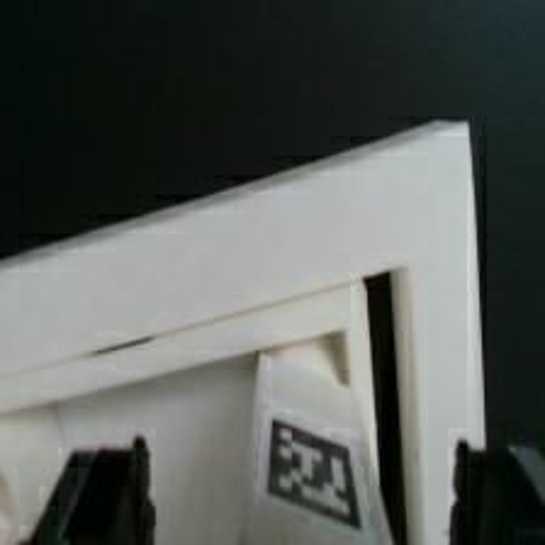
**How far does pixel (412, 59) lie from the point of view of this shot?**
13.4 cm

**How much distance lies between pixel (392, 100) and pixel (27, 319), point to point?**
12.9 cm

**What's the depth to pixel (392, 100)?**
13.6 cm

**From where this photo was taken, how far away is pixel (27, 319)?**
12.4 cm

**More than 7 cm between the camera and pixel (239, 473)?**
yes

